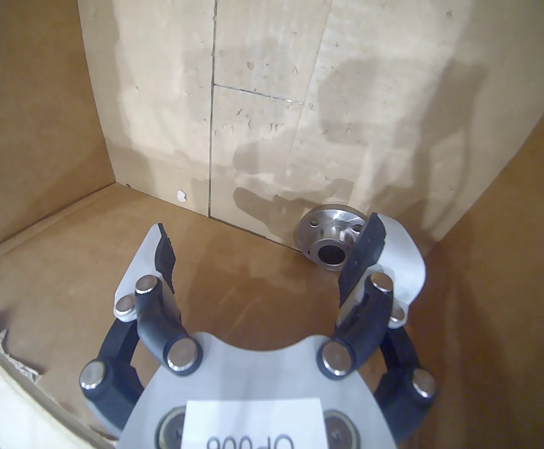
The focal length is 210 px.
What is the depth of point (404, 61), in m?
0.10
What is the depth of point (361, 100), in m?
0.11
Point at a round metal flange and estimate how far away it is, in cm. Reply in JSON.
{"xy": [329, 242], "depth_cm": 15.4}
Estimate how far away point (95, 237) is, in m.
0.16
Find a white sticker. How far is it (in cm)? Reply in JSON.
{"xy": [255, 421], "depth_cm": 4.7}
